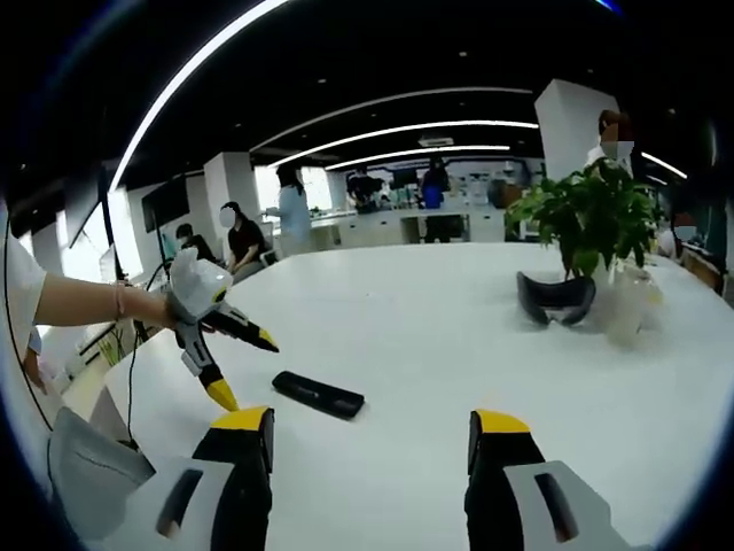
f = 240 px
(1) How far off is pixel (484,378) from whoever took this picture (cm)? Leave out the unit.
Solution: 29.8
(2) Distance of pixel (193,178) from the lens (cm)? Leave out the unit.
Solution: 317.7
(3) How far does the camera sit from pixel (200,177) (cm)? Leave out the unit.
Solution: 329.2
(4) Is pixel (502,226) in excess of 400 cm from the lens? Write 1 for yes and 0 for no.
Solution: 0
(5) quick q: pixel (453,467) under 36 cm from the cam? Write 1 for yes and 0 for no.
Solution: 1
